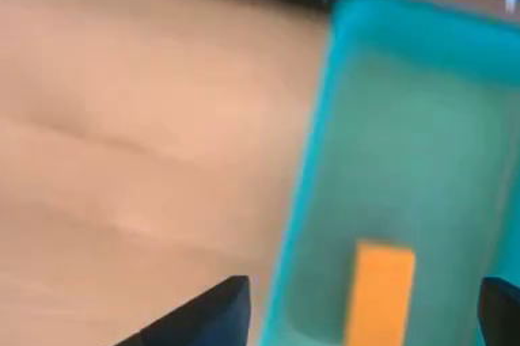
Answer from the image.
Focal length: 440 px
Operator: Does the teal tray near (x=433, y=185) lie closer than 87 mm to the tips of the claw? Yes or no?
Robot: No.
